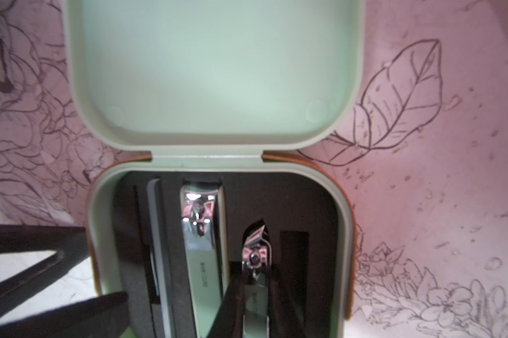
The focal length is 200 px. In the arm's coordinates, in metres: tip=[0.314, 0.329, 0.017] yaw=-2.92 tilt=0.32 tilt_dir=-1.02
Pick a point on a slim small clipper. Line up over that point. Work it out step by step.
Slim small clipper: at (255, 258)
Spot straight below the gripper: (257, 281)
Offset right in the image ≈ 0.000 m
Offset up in the image ≈ 0.017 m
Image right, in the arm's axes = (cos(yaw), sin(yaw)) = (cos(-2.92), sin(-2.92)) = (-0.976, -0.220)
Image up, in the arm's axes = (-sin(yaw), cos(yaw)) = (0.220, -0.976)
Move = offset right · image right + offset up · image up = 0.000 · (-0.976, -0.220) + 0.017 · (0.220, -0.976) = (0.004, -0.017) m
Goal = tip + move = (0.314, 0.329) + (0.004, -0.017) = (0.318, 0.312) m
Length of the move = √(0.004² + (-0.017)²) = 0.017 m
Lined up to begin with (within 0.02 m)? 0.017 < 0.02, so yes
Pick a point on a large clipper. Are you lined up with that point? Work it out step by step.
Large clipper: at (202, 255)
Spot straight below the gripper: (257, 281)
Offset right in the image ≈ -0.023 m
Offset up in the image ≈ 0.017 m
Image right, in the arm's axes = (cos(yaw), sin(yaw)) = (cos(-2.92), sin(-2.92)) = (-0.976, -0.220)
Image up, in the arm's axes = (-sin(yaw), cos(yaw)) = (0.220, -0.976)
Move = offset right · image right + offset up · image up = -0.023 · (-0.976, -0.220) + 0.017 · (0.220, -0.976) = (0.026, -0.012) m
Goal = tip + move = (0.314, 0.329) + (0.026, -0.012) = (0.340, 0.317) m
Length of the move = √(0.026² + (-0.012)²) = 0.029 m
Lined up (within 0.02 m)? 0.029 ≥ 0.02, so no
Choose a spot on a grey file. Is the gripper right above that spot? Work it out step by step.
Grey file: at (157, 239)
Spot straight below the gripper: (257, 281)
Offset right in the image ≈ -0.042 m
Offset up in the image ≈ 0.023 m
Image right, in the arm's axes = (cos(yaw), sin(yaw)) = (cos(-2.92), sin(-2.92)) = (-0.976, -0.220)
Image up, in the arm's axes = (-sin(yaw), cos(yaw)) = (0.220, -0.976)
Move = offset right · image right + offset up · image up = -0.042 · (-0.976, -0.220) + 0.023 · (0.220, -0.976) = (0.046, -0.013) m
Goal = tip + move = (0.314, 0.329) + (0.046, -0.013) = (0.360, 0.316) m
Length of the move = √(0.046² + (-0.013)²) = 0.048 m
Lined up (within 0.02 m)? 0.048 ≥ 0.02, so no
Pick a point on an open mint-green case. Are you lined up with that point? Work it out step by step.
Open mint-green case: at (344, 240)
Spot straight below the gripper: (257, 281)
Offset right in the image ≈ 0.035 m
Offset up in the image ≈ 0.028 m
Image right, in the arm's axes = (cos(yaw), sin(yaw)) = (cos(-2.92), sin(-2.92)) = (-0.976, -0.220)
Image up, in the arm's axes = (-sin(yaw), cos(yaw)) = (0.220, -0.976)
Move = offset right · image right + offset up · image up = 0.035 · (-0.976, -0.220) + 0.028 · (0.220, -0.976) = (-0.028, -0.035) m
Goal = tip + move = (0.314, 0.329) + (-0.028, -0.035) = (0.286, 0.294) m
Length of the move = √((-0.028)² + (-0.035)²) = 0.045 m
Lined up (within 0.02 m)? 0.045 ≥ 0.02, so no
